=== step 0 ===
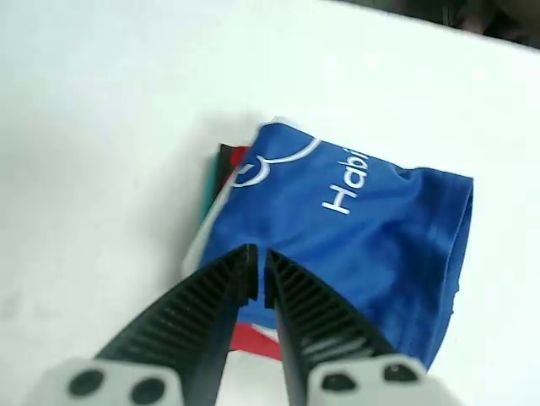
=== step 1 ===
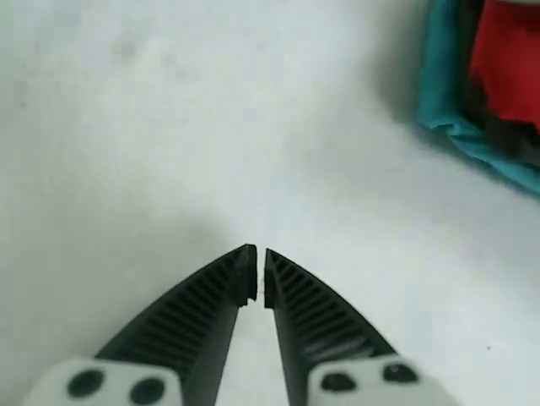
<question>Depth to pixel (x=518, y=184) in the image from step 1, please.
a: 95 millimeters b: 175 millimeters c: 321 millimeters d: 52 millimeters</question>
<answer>b</answer>
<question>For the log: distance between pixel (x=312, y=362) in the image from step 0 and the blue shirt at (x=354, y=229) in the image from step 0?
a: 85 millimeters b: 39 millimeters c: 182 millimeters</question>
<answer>c</answer>
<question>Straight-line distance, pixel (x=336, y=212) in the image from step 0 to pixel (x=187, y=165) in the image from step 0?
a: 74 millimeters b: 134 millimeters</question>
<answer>b</answer>
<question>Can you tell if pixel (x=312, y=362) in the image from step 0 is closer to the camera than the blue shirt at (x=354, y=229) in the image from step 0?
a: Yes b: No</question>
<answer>a</answer>
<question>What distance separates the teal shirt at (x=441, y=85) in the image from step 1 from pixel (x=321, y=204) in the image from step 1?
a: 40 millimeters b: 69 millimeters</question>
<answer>b</answer>
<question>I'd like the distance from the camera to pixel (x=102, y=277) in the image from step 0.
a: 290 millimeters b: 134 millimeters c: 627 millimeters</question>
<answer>a</answer>
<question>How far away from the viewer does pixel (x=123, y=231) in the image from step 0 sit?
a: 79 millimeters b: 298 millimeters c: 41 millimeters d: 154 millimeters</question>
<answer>b</answer>
